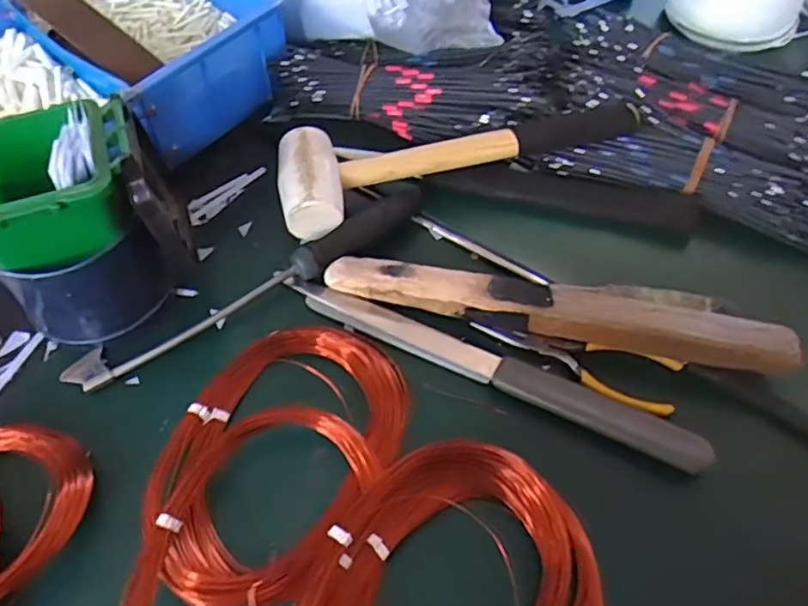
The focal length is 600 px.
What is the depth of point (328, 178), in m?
0.428
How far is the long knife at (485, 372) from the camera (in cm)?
36.5
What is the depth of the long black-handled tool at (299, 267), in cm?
40.0
